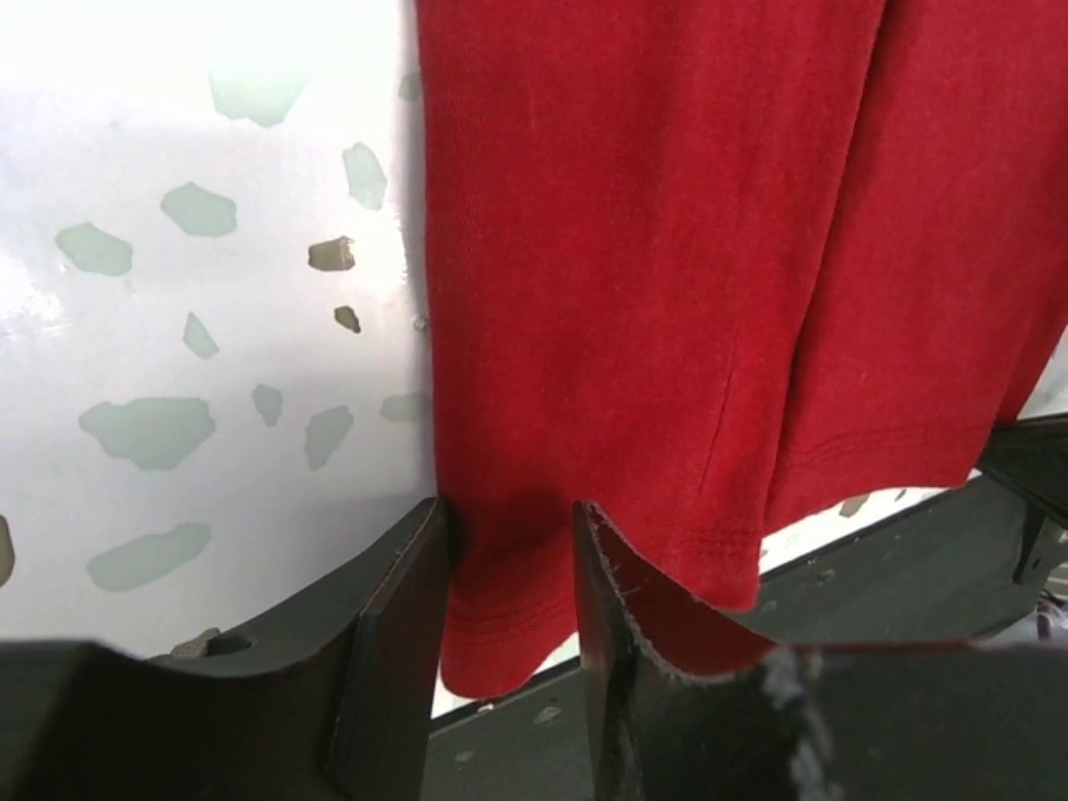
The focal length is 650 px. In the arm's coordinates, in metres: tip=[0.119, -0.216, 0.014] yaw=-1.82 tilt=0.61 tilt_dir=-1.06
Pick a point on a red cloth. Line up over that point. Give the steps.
Red cloth: pixel (746, 242)
Going straight down, the gripper lands at: (507, 511)
Gap right in the image ≈ 0.066 m
Gap up in the image ≈ 0.055 m
Image right, in the arm's axes = (cos(yaw), sin(yaw)) = (cos(-1.82), sin(-1.82)) = (-0.247, -0.969)
Image up, in the arm's axes = (-sin(yaw), cos(yaw)) = (0.969, -0.247)
Move = gap right × image right + gap up × image up = 0.066 × (-0.247, -0.969) + 0.055 × (0.969, -0.247) = (0.037, -0.078) m
Target = tip + move = (0.119, -0.216) + (0.037, -0.078) = (0.156, -0.294) m
Length of the move = √(0.037² + (-0.078)²) = 0.086 m
Lined up before moving (within 0.02 m)? 0.086 ≥ 0.02, so no
